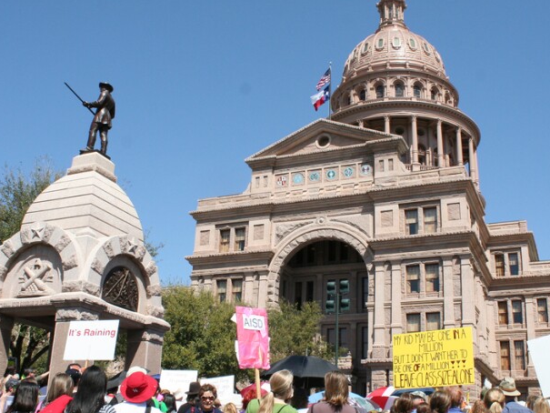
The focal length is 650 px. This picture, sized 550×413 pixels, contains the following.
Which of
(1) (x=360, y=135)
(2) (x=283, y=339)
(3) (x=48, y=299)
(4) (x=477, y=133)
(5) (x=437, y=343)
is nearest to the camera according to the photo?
(3) (x=48, y=299)

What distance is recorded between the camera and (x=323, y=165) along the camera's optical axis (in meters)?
50.2

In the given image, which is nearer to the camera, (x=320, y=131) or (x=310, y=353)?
(x=310, y=353)

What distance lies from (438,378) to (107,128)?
9921mm

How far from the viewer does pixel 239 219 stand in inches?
2010

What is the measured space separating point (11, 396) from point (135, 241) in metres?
4.60

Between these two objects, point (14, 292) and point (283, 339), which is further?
point (283, 339)

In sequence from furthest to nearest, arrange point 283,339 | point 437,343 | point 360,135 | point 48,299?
1. point 360,135
2. point 283,339
3. point 437,343
4. point 48,299

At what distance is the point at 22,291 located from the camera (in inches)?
512

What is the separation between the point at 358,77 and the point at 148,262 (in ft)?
197

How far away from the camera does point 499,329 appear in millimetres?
53632

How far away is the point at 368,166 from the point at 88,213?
121ft

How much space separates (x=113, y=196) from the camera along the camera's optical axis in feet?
47.1

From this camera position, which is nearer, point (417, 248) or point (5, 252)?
point (5, 252)

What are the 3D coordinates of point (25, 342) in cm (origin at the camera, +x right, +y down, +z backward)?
(-1232, 673, -3218)

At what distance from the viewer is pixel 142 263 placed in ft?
46.2

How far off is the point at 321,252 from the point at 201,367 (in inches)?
693

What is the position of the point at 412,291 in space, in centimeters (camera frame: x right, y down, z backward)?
(934, 578, -4387)

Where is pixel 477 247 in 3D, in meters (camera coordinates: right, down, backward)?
(14.62, 2.98, -46.53)

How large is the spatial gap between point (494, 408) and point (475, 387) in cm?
3663

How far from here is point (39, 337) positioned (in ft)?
80.7

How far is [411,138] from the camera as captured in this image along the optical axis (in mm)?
64848

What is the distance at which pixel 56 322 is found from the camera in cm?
1224
